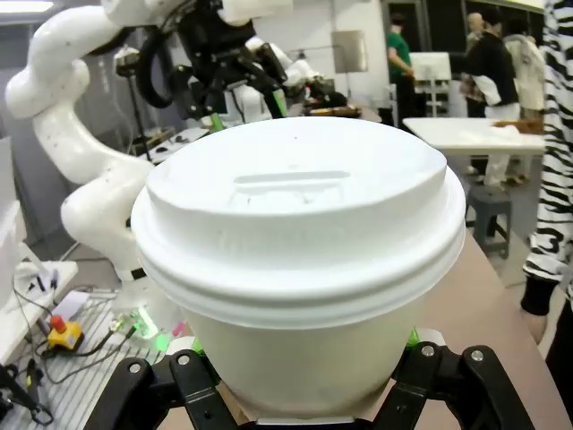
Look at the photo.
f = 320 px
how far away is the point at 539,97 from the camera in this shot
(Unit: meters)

Approx. 2.24 m.

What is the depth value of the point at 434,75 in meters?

Approx. 4.07 m.

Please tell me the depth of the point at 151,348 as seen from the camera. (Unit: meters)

Approx. 0.69 m.

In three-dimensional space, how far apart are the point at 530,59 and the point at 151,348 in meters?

Approx. 3.39 m.

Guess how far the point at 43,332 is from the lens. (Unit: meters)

Approx. 0.70 m.

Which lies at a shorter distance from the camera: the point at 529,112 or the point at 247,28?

The point at 247,28.

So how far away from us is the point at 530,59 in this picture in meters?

Approx. 2.07 m.

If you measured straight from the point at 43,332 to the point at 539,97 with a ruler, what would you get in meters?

Approx. 3.75 m.

